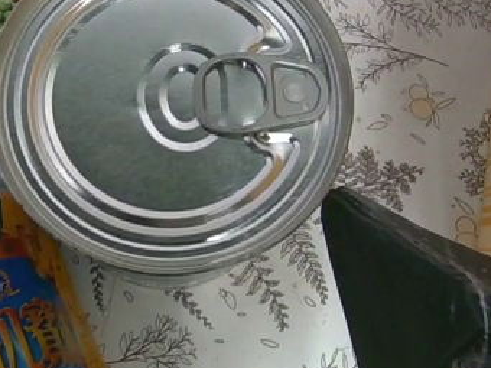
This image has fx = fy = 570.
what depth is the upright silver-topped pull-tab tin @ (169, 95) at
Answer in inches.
5
